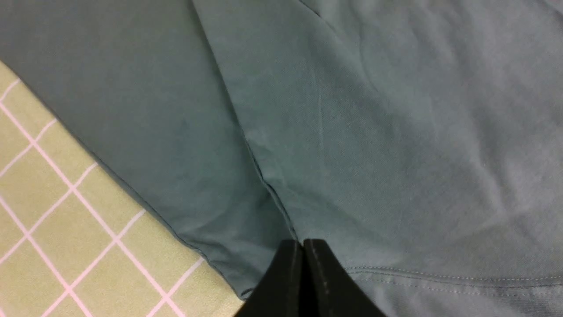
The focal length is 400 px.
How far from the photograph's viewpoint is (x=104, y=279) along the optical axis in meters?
0.24

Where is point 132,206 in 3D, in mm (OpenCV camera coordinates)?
(-97, 25, 247)

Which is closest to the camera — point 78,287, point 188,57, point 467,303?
point 467,303

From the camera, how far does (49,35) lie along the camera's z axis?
11.91 inches

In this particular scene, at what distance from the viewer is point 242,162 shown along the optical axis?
24.3 centimetres

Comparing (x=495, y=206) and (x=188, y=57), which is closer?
(x=495, y=206)

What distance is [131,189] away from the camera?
0.25 metres

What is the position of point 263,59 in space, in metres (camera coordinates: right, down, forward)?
(-0.018, -0.070, 0.263)

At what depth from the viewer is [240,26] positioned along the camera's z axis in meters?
0.27

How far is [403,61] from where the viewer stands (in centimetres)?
24.6

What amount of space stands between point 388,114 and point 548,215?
0.10 meters

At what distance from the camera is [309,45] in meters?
0.26

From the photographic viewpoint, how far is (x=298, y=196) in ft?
0.75

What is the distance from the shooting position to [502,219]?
0.692 feet

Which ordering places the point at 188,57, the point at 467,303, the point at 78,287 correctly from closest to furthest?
the point at 467,303 → the point at 78,287 → the point at 188,57

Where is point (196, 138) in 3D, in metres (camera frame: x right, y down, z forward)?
(-0.059, -0.018, 0.254)

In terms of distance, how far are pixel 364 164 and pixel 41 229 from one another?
0.21 metres

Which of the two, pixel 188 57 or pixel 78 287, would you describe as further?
pixel 188 57

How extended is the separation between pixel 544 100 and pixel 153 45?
0.25m

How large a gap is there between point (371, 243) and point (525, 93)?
123mm

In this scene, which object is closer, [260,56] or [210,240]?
[210,240]

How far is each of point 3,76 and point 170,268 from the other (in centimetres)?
20.2
